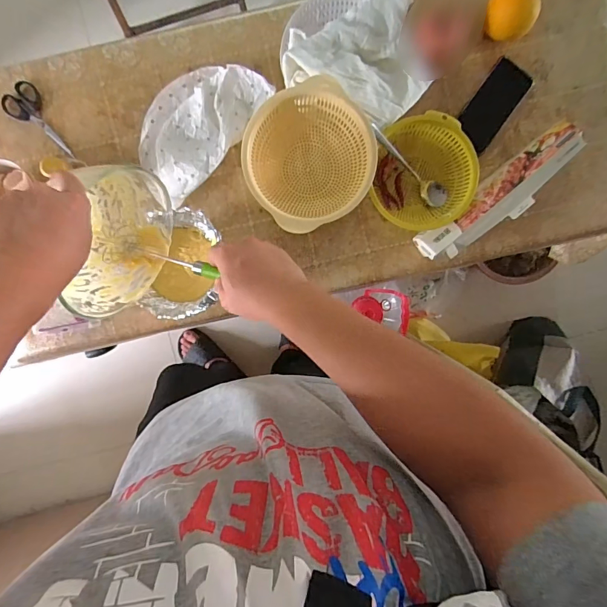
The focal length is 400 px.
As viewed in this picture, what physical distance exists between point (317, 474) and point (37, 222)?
0.322 metres

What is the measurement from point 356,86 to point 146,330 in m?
0.570

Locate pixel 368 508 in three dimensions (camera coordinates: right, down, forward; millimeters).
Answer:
(43, 136, 261)

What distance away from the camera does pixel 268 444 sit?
294mm

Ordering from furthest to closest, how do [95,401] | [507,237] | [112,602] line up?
[95,401] > [507,237] > [112,602]

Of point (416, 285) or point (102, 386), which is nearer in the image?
point (416, 285)

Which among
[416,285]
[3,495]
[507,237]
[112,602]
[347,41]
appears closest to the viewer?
[112,602]

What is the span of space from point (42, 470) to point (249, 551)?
5.748ft

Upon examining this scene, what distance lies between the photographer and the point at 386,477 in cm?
31.6

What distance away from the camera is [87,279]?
1.833 feet

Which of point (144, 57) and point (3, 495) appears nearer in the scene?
point (144, 57)

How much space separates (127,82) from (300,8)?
331mm

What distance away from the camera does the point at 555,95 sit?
0.731m

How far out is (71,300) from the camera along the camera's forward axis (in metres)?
0.501

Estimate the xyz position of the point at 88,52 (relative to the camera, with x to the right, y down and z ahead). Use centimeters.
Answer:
(-37.8, -44.1, 69.4)

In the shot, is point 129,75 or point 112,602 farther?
point 129,75

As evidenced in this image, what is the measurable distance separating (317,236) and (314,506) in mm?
548

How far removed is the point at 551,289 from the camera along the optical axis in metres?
1.298

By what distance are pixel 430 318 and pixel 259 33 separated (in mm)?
873

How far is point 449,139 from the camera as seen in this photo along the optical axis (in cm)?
68.1

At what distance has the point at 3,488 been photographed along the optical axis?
145.0cm

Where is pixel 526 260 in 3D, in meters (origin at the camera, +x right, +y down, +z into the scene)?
(0.612, -0.119, 1.085)

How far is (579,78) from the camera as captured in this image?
73.1 cm
